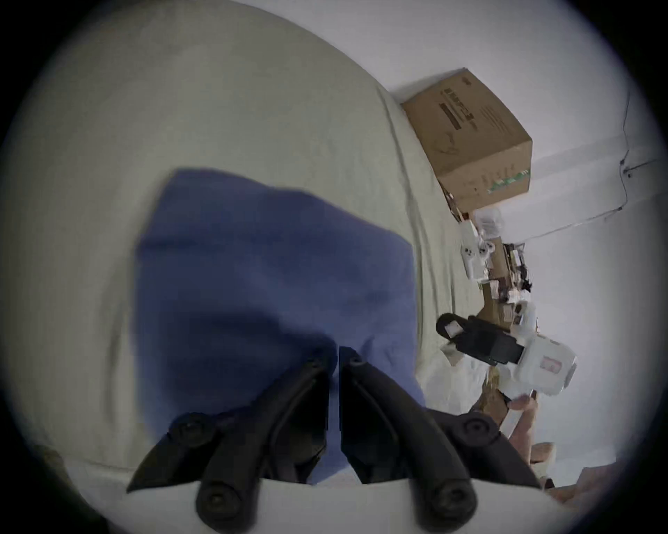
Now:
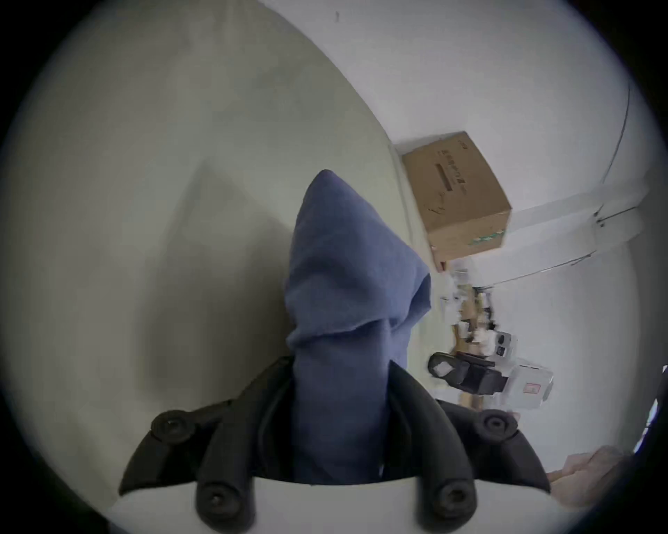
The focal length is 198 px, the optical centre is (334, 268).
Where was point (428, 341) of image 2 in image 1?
[440, 296]
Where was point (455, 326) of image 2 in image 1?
[484, 286]
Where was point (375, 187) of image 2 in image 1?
[331, 104]
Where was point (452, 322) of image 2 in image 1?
[479, 279]
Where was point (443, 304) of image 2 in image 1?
[466, 258]
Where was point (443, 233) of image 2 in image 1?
[458, 176]
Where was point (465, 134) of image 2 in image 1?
[466, 71]
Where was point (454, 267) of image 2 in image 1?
[479, 219]
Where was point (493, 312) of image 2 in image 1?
[527, 270]
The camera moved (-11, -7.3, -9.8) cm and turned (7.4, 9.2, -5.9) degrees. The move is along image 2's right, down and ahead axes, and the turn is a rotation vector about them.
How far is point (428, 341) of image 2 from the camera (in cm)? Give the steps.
Same point in image 1: (440, 296)
Lens distortion: too large to triangulate
Depth ≈ 46.5 cm
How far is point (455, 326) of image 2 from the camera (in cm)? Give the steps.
Same point in image 1: (484, 286)
Lens distortion: too large to triangulate
Depth ≈ 118.8 cm
